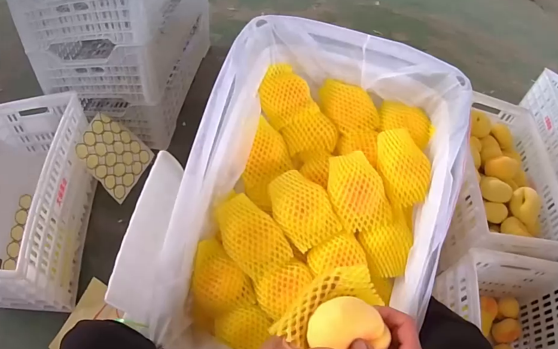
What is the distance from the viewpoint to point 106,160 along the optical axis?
851mm

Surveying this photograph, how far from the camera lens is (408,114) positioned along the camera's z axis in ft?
1.934

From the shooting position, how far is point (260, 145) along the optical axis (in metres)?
0.570

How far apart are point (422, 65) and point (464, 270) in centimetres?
39.4

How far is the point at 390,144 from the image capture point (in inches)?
21.44

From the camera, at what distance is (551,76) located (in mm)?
1090

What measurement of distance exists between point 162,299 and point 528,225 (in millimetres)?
857

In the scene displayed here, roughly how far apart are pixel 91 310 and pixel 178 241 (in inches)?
17.64

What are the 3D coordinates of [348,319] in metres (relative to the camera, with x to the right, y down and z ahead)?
(0.062, 0.129, 0.305)

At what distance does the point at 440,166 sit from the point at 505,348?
1.886 feet

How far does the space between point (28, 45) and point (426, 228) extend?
950mm

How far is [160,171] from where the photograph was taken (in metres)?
0.545

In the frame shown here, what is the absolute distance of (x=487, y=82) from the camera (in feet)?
4.884

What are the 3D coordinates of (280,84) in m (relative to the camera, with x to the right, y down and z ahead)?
(0.001, -0.154, 0.616)

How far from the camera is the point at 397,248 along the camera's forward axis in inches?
20.17

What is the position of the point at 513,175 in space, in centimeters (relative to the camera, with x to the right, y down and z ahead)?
(61.3, -2.3, 82.7)

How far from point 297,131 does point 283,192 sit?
0.401 feet

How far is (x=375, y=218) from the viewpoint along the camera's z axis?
0.522 meters
